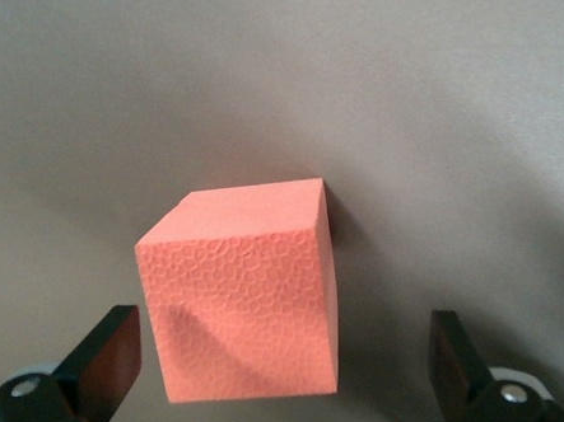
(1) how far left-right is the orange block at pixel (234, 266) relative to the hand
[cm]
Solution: 1.5 to the left
